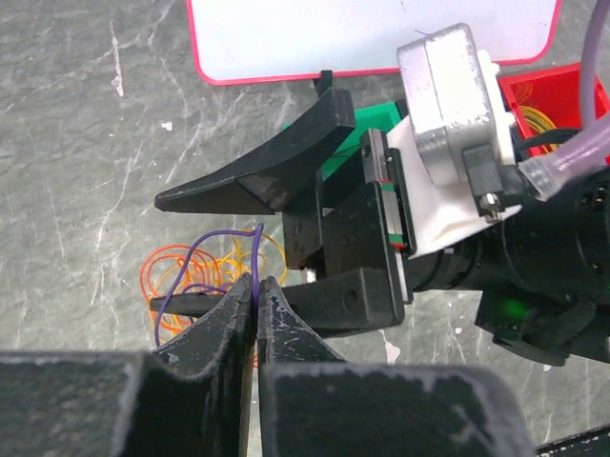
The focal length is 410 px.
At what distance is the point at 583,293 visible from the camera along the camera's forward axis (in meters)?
0.190

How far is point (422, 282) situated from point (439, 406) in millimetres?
184

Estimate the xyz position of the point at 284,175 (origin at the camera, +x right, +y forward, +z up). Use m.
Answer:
(-0.011, 0.211, 0.027)

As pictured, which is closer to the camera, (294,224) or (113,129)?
(294,224)

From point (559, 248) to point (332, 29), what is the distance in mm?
371

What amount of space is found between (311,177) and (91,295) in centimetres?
30.6

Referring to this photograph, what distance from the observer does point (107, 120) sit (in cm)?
45.3

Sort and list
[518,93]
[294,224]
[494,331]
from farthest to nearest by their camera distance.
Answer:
[518,93] > [494,331] > [294,224]

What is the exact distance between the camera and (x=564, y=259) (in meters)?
0.179

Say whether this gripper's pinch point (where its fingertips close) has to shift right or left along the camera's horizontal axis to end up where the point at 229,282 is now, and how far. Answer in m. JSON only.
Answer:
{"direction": "left", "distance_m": 0.064}

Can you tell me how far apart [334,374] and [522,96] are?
549mm

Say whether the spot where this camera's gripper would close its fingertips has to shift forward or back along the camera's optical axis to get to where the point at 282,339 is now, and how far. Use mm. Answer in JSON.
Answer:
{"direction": "back", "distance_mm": 63}

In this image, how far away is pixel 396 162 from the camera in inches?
7.13

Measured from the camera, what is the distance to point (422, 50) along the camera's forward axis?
13.6 cm

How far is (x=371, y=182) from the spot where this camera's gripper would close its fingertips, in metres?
0.065

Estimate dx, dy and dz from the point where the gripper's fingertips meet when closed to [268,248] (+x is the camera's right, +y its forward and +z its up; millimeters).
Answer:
(-24, 300, -4)

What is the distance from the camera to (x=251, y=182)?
211mm

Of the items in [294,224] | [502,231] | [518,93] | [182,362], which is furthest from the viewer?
[518,93]

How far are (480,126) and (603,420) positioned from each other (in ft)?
1.632

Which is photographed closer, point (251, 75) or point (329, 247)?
point (329, 247)

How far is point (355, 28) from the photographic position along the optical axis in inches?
18.27

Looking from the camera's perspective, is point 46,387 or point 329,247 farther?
point 329,247

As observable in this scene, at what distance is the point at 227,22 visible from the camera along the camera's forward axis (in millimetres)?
441

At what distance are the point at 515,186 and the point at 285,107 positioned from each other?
394 millimetres

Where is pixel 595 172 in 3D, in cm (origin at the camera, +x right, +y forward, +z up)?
(11.6, 17.1, 2.2)

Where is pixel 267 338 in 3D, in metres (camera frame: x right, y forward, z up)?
(-0.008, 0.086, -0.023)

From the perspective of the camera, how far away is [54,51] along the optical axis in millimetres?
461
